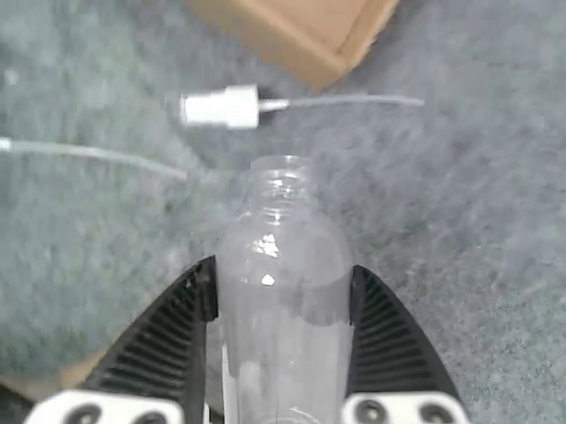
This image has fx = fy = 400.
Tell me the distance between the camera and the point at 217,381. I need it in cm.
Close to 25.6 cm.
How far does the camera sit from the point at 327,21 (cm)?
Close to 24.6 cm.
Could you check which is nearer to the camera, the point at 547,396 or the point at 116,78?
The point at 116,78 is nearer the lens.
